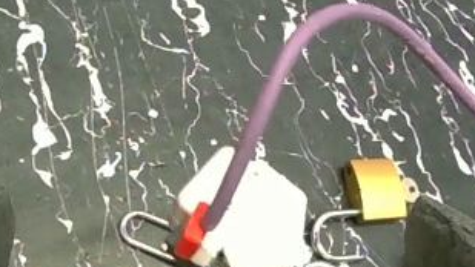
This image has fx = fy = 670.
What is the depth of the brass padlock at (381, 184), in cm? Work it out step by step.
True size ≈ 4.8 cm
Edge pixels: (381, 158), (381, 220)
Apparent size = 220 - 158 = 62 px
Distance = focal length × true size / apparent size = 670 × 4.8 / 62 = 51.9 cm
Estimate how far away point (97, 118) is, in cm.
46.0
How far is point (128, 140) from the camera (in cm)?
46.2
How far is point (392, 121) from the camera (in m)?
0.56
